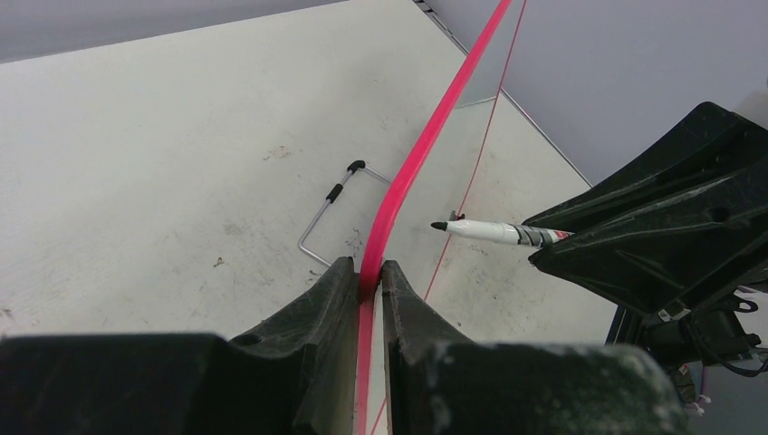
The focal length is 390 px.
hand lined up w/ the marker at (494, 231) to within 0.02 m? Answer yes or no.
no
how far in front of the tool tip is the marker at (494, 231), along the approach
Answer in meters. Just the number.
0.026
